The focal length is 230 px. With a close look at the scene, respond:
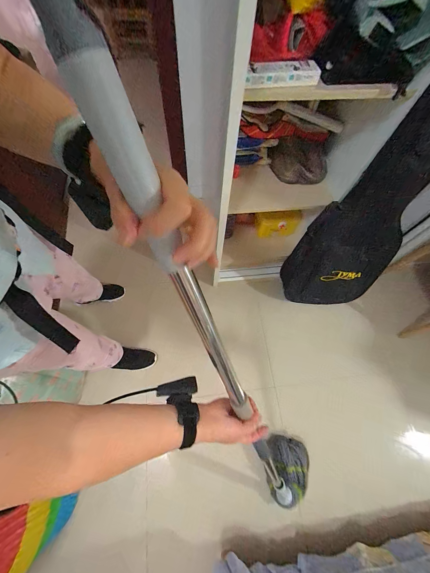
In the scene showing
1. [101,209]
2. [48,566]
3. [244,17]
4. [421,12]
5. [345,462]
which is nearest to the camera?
[101,209]

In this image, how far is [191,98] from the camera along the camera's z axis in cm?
60.9

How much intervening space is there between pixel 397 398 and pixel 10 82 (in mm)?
1651

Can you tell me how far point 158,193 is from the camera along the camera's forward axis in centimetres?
16.7

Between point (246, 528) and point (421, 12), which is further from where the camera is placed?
point (246, 528)

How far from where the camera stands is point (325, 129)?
0.905 meters

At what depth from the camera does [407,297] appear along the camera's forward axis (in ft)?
3.863

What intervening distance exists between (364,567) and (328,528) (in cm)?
21.3

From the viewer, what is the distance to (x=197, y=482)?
3.405 ft

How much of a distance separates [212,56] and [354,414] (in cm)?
156.3

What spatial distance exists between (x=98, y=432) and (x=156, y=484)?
1.047 m

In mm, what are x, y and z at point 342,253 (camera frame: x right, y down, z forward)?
(604, -158, 1077)

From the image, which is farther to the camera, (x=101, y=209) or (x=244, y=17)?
(x=244, y=17)

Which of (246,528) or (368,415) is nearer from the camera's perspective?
(246,528)

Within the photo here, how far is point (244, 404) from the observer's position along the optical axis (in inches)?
15.20

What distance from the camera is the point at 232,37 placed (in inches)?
13.91

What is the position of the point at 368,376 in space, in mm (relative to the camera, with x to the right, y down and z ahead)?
(833, 488, 1233)

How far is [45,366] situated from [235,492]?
98.9 cm

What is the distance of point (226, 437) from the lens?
391 millimetres

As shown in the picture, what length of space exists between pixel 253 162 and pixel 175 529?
61.22 inches

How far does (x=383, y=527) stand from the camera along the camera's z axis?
0.887 metres

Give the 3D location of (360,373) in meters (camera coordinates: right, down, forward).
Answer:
(0.803, 0.482, 1.253)

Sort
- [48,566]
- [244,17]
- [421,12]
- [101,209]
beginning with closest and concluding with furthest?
[101,209] → [244,17] → [421,12] → [48,566]
